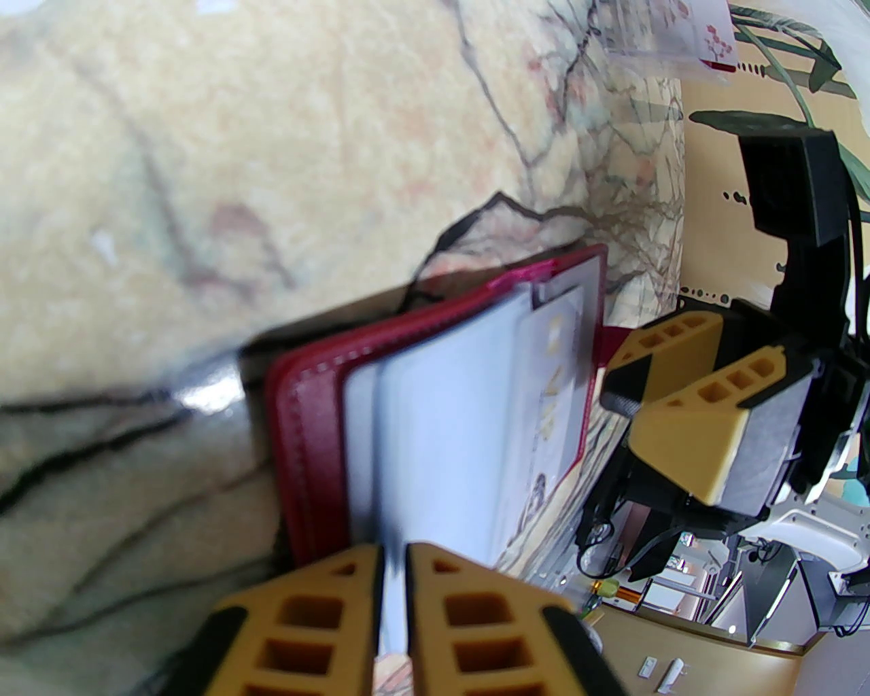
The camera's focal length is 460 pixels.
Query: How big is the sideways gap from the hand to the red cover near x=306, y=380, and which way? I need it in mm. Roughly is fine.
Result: left 8
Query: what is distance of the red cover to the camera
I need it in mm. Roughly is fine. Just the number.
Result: 67
